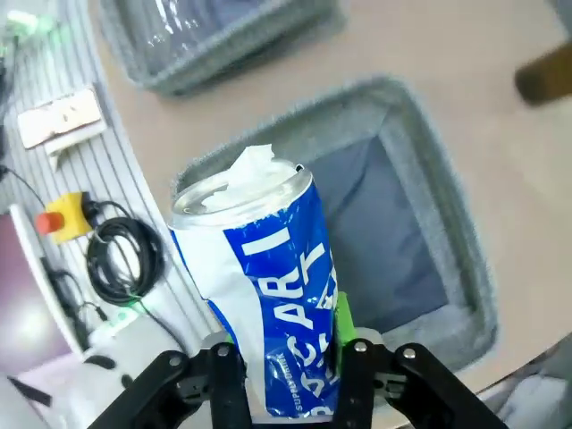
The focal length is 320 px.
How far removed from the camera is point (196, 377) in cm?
9.7

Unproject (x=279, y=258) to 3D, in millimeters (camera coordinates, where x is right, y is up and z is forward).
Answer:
(-2, -11, 95)

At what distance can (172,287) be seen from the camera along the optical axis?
513mm

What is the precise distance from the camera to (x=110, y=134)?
0.494 metres

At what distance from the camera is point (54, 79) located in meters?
0.493

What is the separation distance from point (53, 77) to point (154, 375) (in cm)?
68.9

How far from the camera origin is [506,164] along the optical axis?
0.300 meters

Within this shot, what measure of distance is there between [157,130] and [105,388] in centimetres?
33.5

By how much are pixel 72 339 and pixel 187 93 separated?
512 millimetres

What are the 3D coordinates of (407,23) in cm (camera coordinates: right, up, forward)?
(13.5, 22.1, 29.4)

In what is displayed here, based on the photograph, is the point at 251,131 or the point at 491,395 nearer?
the point at 251,131

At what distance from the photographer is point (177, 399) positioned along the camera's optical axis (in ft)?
0.306

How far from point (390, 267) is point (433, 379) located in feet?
0.808

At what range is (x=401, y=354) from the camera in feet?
0.322

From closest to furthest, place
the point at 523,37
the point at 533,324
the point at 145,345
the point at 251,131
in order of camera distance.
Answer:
the point at 251,131
the point at 523,37
the point at 533,324
the point at 145,345

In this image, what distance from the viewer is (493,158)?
301 mm

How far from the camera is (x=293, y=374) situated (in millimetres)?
109

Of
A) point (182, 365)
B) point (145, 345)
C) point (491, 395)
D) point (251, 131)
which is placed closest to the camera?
point (182, 365)

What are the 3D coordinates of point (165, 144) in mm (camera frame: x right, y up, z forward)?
(-137, 89, 344)

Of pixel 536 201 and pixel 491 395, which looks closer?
pixel 536 201

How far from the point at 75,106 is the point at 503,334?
0.738 m

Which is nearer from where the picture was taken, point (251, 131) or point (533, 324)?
point (251, 131)

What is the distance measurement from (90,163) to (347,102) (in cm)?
46.6
